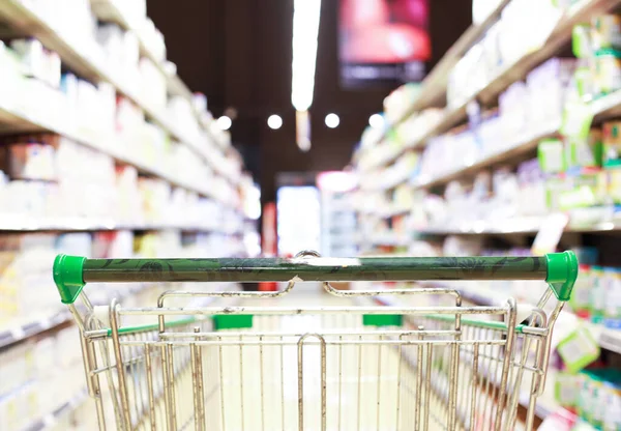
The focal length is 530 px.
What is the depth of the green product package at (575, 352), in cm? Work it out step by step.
Endpoints: (563, 369), (599, 346)
Real size ~ 15.7 cm
Apparent size = sqrt((599 - 563)**2 + (369 - 346)**2) = 43 px
Distance from the camera = focal length * real size / apparent size = 530 * 15.7 / 43 = 193.5 cm
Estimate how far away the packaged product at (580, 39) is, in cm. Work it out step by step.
Endpoints: (580, 23), (582, 58)
Real size ~ 14.3 cm
Apparent size = sqrt((582 - 580)**2 + (58 - 23)**2) = 35 px
Distance from the camera = focal length * real size / apparent size = 530 * 14.3 / 35 = 216.5 cm
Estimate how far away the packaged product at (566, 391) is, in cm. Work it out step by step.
Endpoints: (566, 372), (566, 407)
Real size ~ 15.2 cm
Apparent size = 407 - 372 = 35 px
Distance from the camera = focal length * real size / apparent size = 530 * 15.2 / 35 = 230.2 cm
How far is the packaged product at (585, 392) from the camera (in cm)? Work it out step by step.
Endpoints: (586, 370), (582, 418)
Real size ~ 20.0 cm
Apparent size = sqrt((586 - 582)**2 + (418 - 370)**2) = 48 px
Distance from the camera = focal length * real size / apparent size = 530 * 20.0 / 48 = 220.8 cm
